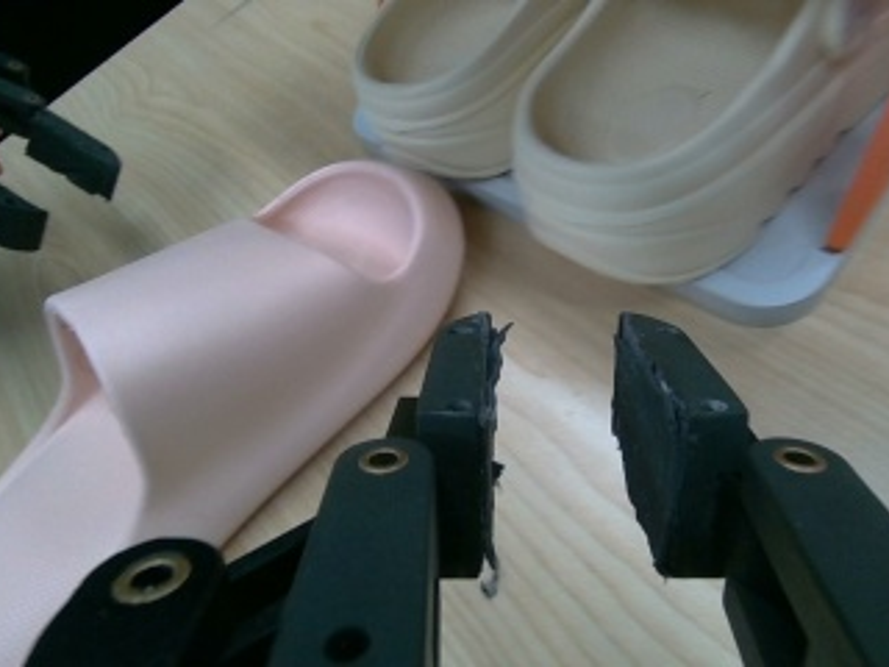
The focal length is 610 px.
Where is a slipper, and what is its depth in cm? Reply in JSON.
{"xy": [231, 343], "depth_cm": 19.4}
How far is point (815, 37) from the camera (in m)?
0.172
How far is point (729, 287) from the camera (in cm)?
20.0
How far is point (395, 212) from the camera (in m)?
0.231
